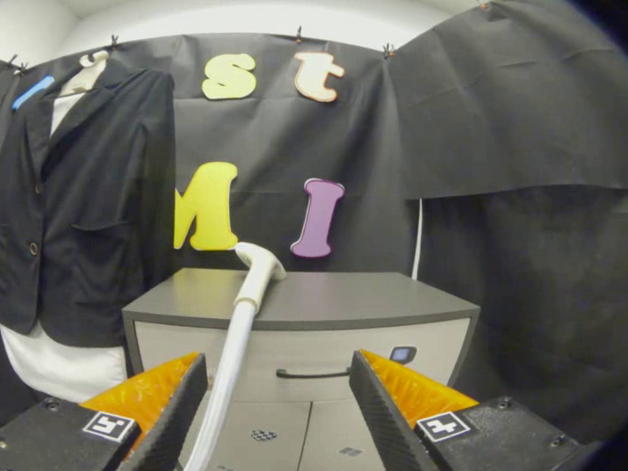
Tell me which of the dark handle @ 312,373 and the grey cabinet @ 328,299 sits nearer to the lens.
The dark handle
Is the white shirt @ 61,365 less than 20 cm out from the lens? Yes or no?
No
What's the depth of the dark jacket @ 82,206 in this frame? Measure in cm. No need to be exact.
36 cm
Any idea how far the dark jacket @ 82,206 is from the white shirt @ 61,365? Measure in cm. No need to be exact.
37 cm
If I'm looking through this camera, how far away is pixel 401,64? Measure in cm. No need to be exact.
84 cm
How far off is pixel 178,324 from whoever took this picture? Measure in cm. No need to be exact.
32 cm
